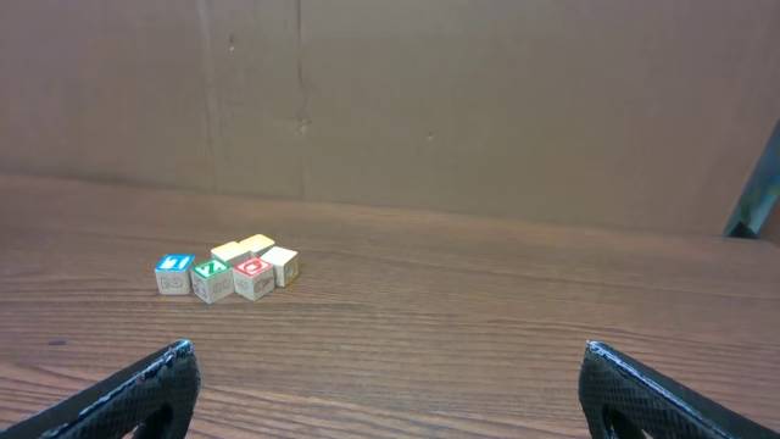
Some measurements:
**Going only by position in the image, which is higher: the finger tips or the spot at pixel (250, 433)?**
the finger tips

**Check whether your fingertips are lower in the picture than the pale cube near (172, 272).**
yes

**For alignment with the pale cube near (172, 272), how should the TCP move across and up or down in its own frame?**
left 9 in; down 6 in

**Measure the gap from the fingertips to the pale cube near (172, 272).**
~14 in

